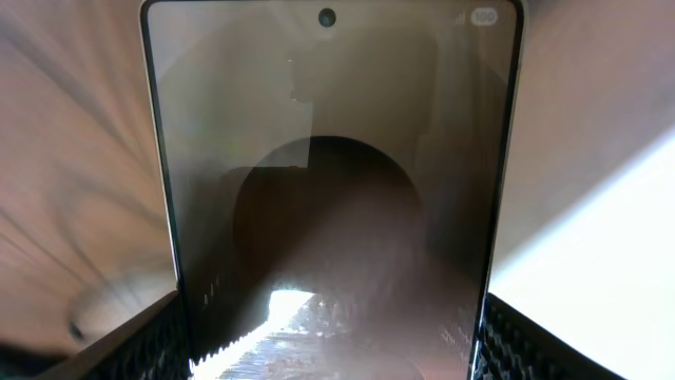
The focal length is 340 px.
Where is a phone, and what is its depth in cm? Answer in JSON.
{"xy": [333, 101], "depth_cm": 7.4}
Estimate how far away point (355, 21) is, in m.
0.070
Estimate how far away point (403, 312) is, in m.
0.087
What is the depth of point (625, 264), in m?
0.468
